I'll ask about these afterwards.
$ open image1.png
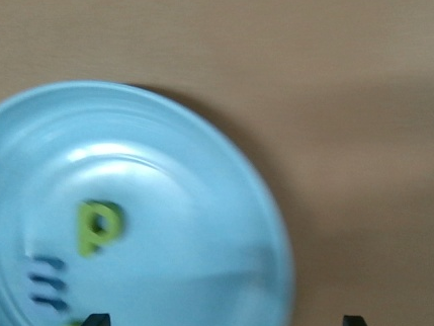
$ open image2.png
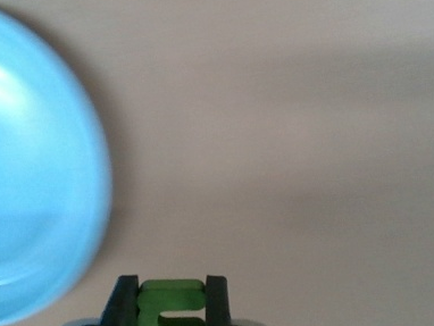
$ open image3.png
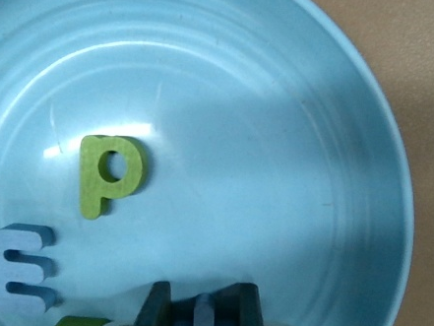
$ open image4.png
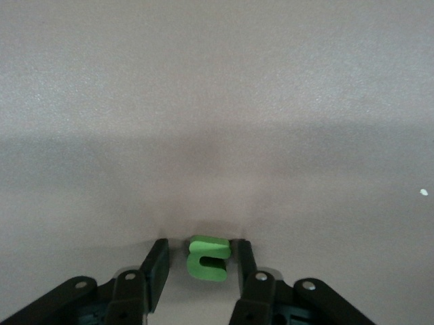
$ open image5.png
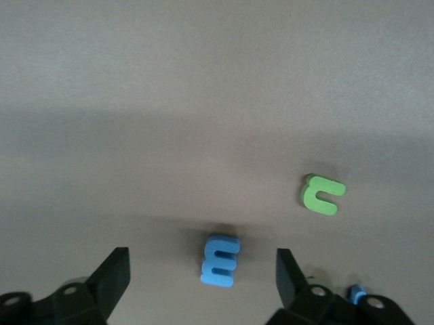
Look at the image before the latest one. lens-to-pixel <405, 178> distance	154 millimeters.
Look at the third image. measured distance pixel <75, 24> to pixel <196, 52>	46 millimeters.
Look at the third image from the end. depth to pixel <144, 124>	151 millimeters.
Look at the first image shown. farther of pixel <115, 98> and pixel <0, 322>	Pixel <0, 322>.
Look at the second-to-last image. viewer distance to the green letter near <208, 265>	149 millimeters.
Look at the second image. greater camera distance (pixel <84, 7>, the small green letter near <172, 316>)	Pixel <84, 7>.
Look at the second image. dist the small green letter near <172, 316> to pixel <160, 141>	131 millimeters.
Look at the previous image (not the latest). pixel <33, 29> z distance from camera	136 millimeters.
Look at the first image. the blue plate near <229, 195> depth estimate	209 millimeters.
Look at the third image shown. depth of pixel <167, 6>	140 millimeters.
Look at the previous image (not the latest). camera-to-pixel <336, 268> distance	161 millimeters.
